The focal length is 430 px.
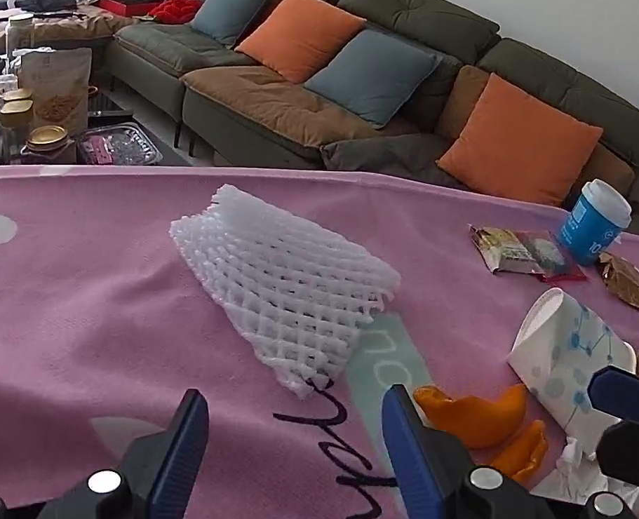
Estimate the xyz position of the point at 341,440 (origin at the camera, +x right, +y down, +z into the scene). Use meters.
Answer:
(0.009, 0.068, 0.154)

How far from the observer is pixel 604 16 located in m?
1.03

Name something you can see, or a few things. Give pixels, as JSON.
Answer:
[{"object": "white foam net", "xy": [290, 285]}]

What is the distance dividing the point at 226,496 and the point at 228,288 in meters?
0.09

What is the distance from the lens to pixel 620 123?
1.05 metres

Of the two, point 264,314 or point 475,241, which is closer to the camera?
point 264,314

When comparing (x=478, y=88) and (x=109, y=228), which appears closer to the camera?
(x=109, y=228)

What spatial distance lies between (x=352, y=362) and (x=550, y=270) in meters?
0.21

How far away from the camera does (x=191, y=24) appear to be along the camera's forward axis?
5.654ft

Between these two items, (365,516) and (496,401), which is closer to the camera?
(365,516)

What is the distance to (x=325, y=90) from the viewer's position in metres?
1.38

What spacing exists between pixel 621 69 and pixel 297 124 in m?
1.10

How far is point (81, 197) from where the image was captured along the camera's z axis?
21.1 centimetres

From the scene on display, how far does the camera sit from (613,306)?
30.5 cm

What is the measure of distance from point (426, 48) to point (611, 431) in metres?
1.48

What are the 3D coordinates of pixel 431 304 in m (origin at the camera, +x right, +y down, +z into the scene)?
(0.061, 0.024, 0.231)

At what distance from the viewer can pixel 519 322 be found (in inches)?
9.57

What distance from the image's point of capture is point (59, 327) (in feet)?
0.48
